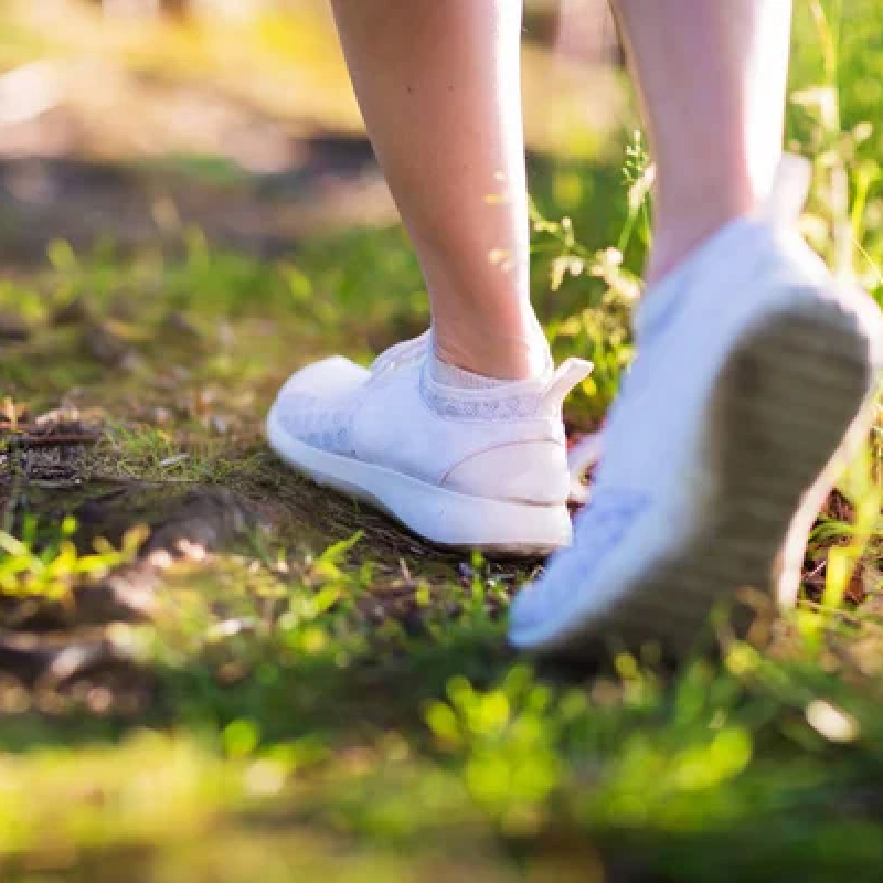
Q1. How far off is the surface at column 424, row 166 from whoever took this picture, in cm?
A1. I'd estimate 126.4 centimetres.

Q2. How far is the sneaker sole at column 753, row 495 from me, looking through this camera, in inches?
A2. 39.9 inches or so.

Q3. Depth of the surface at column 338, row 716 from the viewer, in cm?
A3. The camera is 102.3 centimetres from the surface at column 338, row 716.

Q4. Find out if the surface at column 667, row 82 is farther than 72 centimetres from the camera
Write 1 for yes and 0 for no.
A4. 1

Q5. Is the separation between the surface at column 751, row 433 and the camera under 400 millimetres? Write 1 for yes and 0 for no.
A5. 0

